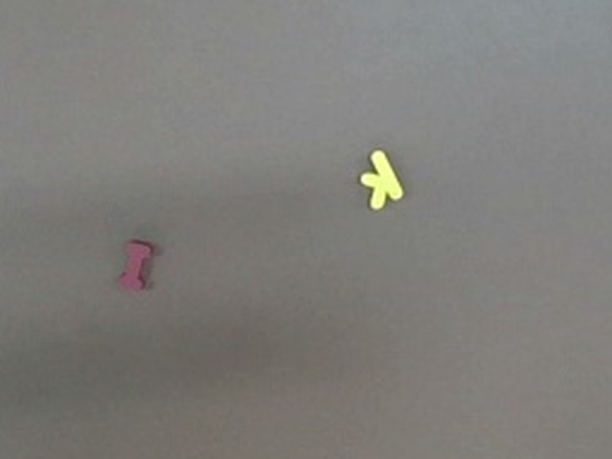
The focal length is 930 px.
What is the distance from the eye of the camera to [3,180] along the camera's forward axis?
0.608 metres

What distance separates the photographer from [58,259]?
24.18 inches

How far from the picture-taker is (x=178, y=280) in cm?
61.1

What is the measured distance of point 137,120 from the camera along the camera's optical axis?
1.953ft

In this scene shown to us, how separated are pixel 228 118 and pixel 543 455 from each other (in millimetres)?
306

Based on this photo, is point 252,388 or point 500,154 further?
point 252,388

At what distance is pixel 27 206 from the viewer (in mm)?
610

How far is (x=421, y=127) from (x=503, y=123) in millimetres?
51

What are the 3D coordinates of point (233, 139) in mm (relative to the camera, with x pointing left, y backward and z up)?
(46, -593, 57)

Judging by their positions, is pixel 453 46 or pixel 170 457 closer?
pixel 453 46

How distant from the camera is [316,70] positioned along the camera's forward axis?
583 millimetres

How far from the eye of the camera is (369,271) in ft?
1.975

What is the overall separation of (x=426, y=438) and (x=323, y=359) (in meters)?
0.088

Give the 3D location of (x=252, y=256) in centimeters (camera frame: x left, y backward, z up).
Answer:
(3.5, -60.5, -1.8)

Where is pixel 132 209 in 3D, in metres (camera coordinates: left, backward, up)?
(0.112, -0.605, 0.013)

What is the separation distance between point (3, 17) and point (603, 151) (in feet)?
1.278

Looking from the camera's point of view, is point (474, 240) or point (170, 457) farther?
point (170, 457)

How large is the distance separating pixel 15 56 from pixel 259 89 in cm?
15.8

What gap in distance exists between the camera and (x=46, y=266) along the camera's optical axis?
2.020 ft

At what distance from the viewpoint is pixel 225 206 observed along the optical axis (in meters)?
0.601

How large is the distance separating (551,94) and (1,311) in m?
0.386
